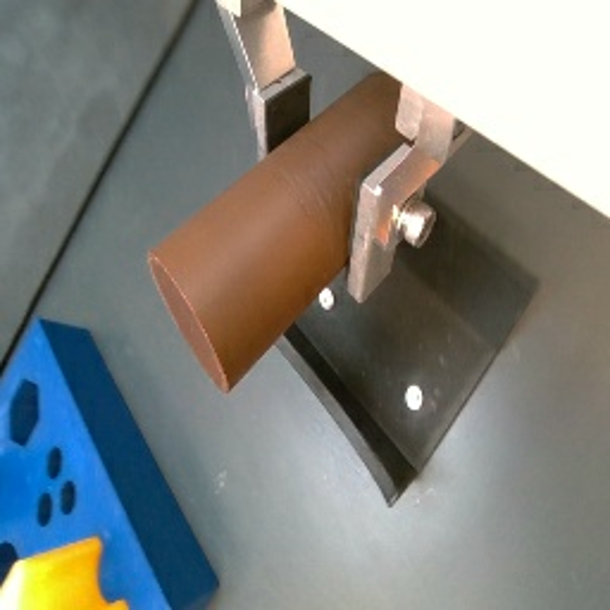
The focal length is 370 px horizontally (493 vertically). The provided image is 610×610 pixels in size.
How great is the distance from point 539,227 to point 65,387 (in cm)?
34.8

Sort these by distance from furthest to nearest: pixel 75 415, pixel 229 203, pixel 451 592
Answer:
pixel 75 415, pixel 451 592, pixel 229 203

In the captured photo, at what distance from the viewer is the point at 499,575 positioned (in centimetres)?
20.2

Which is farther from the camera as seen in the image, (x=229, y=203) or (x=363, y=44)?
(x=229, y=203)

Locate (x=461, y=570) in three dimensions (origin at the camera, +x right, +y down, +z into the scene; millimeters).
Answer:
(93, 112, 210)

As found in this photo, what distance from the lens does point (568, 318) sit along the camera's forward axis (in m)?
0.208

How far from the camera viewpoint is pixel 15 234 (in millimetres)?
383

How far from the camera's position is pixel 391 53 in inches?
3.07

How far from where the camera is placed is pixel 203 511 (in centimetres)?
28.4

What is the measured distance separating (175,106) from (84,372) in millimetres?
208

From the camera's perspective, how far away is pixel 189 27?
37.6cm

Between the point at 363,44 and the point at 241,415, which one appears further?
the point at 241,415

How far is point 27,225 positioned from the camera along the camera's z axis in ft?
1.260

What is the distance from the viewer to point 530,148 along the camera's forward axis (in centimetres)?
6.5

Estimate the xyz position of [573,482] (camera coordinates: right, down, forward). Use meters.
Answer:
(0.145, 0.069, 0.195)

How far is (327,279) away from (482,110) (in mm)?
74

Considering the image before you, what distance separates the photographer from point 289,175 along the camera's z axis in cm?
12.8

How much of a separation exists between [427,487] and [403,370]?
5.4 centimetres

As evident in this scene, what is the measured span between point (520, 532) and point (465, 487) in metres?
0.031

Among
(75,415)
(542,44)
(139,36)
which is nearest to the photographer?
(542,44)

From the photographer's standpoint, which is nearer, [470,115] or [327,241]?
[470,115]

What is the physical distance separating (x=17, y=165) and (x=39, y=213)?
0.038 meters

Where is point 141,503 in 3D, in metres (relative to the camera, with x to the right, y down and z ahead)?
(-0.112, 0.106, 0.267)
